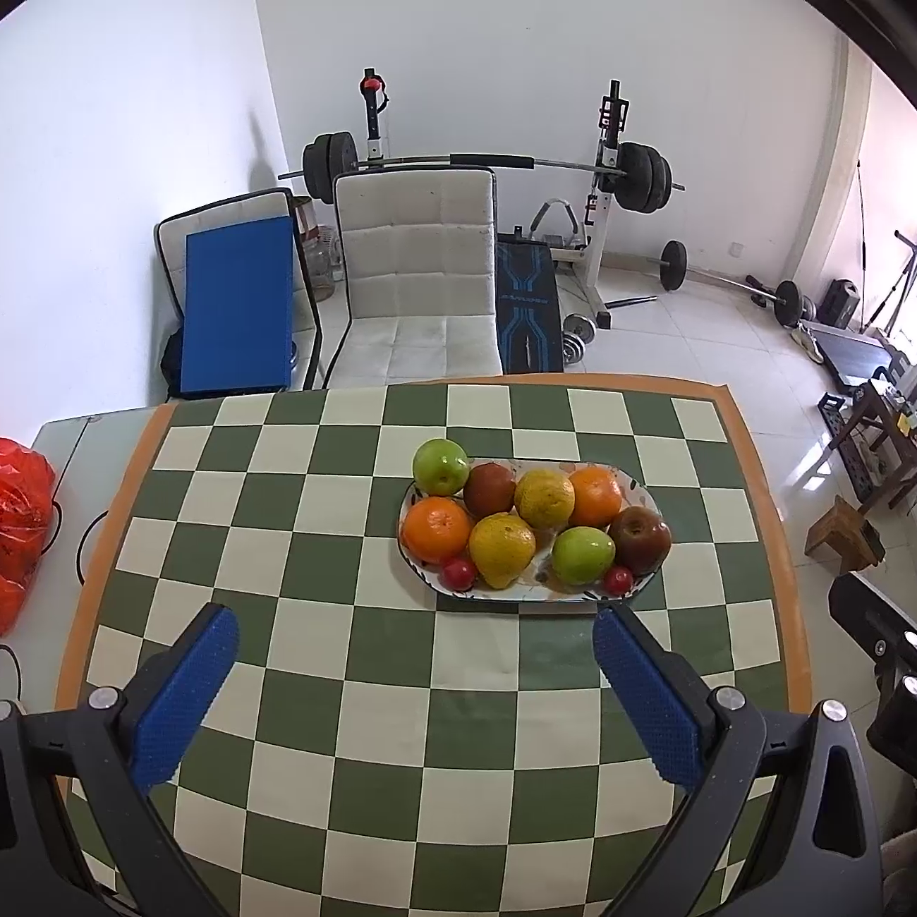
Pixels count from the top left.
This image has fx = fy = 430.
What distance is the red apple @ (641, 539) from the camera at?
Answer: 35.5 centimetres.
Grasp planning: width of the yellow citrus?
Answer: 5.8 centimetres.
how far apart the orange @ (595, 497) and the checkered cloth @ (339, 705)
Answer: 31.3 centimetres.
How long would a straight line from the dark red fruit @ (490, 487) to the red apple @ (641, 539) be?
Answer: 15.3 centimetres.
